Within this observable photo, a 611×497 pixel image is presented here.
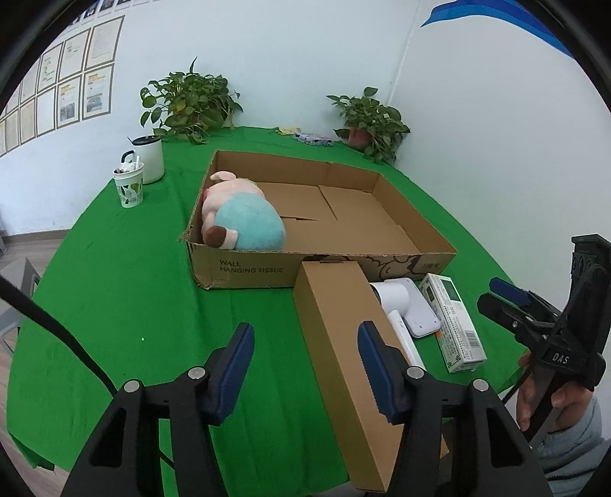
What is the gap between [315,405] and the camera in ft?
0.701

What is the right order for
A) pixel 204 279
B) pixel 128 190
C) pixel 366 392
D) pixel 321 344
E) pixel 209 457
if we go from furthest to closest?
pixel 128 190 → pixel 204 279 → pixel 321 344 → pixel 366 392 → pixel 209 457

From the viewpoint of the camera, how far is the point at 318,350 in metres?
0.234

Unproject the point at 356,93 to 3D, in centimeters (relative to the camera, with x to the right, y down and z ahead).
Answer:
(31.0, -102.5, 111.3)

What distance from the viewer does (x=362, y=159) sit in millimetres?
1034

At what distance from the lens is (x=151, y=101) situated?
75.9 cm

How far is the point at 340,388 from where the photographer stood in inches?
7.42

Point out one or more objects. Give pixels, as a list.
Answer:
- grey sleeve (581, 447)

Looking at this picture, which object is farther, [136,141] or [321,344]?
[136,141]

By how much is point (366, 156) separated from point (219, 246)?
109.7cm

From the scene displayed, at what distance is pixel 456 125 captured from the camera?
742 millimetres

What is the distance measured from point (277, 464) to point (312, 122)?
58.25 inches

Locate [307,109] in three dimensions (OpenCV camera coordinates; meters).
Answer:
(0.017, -0.902, 1.149)

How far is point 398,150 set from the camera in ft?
3.724

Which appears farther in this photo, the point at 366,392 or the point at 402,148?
the point at 402,148

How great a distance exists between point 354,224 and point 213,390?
1.512ft

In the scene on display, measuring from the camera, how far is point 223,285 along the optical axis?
0.964ft

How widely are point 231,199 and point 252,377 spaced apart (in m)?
0.208
